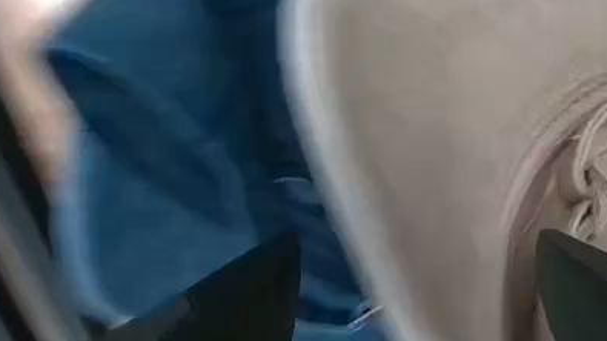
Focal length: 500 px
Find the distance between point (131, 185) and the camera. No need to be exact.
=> 17 cm
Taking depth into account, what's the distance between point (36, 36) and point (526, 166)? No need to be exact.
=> 20 cm
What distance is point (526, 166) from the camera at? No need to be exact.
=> 13 cm
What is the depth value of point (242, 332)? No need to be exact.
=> 7 cm
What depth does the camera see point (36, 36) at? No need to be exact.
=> 22 cm
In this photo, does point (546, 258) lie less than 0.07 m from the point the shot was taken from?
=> No
